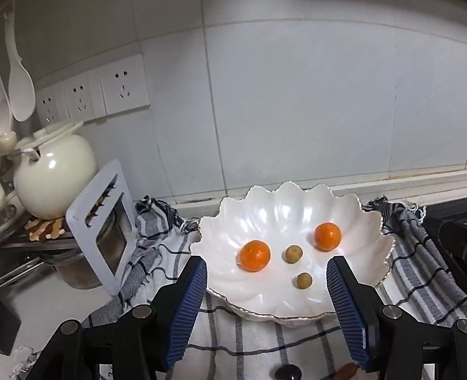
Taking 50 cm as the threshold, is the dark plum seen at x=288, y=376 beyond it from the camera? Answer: nope
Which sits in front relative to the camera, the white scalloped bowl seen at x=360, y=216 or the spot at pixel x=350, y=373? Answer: spot at pixel x=350, y=373
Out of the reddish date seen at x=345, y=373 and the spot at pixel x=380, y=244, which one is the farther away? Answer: spot at pixel x=380, y=244
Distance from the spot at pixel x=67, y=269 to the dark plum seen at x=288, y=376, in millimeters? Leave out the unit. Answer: 369
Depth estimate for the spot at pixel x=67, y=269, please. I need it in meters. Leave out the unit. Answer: 0.366
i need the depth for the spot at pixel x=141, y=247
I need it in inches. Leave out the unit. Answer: 17.3
